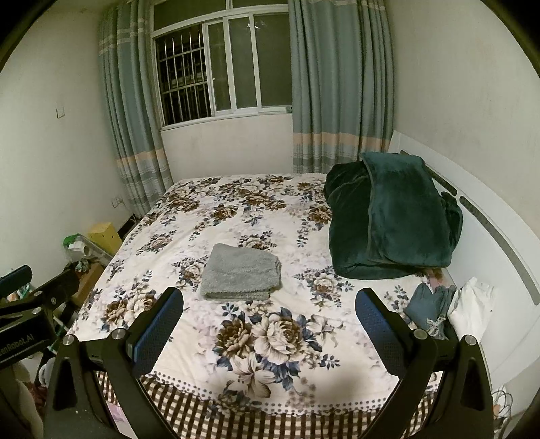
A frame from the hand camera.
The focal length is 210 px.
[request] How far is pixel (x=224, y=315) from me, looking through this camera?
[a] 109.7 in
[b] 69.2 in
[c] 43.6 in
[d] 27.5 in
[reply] [d]
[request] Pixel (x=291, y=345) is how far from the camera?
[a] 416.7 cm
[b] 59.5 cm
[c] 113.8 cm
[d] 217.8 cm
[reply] [b]
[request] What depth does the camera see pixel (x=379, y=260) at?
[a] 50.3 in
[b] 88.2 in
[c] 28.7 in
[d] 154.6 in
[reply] [c]
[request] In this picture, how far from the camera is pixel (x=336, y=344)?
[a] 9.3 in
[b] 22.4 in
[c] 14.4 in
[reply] [b]
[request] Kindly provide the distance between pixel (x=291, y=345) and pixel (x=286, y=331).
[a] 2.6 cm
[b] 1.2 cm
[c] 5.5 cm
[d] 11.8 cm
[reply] [c]
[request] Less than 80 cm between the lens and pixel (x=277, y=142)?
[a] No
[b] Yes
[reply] [a]
